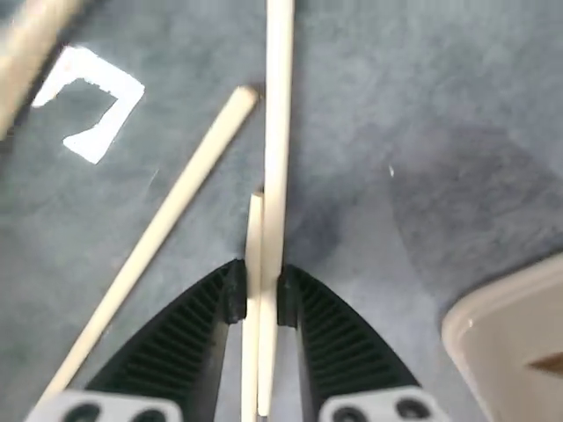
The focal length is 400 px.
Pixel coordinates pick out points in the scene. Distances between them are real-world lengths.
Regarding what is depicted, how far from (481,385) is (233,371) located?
3.27 inches

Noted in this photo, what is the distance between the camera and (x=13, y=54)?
9.6cm

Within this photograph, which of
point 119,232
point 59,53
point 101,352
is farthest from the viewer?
point 101,352

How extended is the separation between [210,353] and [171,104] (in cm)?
6.2

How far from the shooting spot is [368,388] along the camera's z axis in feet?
0.267

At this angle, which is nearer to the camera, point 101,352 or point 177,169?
point 177,169

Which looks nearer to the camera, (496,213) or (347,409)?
(347,409)

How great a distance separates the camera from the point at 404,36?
9.5cm

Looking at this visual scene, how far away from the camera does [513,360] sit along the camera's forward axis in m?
0.108

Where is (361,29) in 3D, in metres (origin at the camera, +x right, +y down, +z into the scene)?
(0.017, -0.043, 0.094)

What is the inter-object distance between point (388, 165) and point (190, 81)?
0.186ft

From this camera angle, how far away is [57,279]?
0.128m

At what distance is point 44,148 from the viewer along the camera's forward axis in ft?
0.354

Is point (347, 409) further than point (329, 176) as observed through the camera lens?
No

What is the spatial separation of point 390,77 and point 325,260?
57mm

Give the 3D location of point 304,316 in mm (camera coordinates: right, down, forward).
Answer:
(4, 27, 102)

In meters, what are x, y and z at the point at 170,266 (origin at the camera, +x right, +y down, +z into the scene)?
(-0.038, 0.018, 0.126)

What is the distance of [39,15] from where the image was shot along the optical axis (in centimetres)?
9.2

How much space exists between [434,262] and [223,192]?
6.8 cm

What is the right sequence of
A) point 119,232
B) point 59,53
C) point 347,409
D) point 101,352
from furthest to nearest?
point 101,352 > point 119,232 > point 59,53 > point 347,409

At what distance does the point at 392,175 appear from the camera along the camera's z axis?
0.364ft

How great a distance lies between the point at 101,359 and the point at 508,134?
152 millimetres

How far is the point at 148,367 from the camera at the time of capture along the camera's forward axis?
0.085m
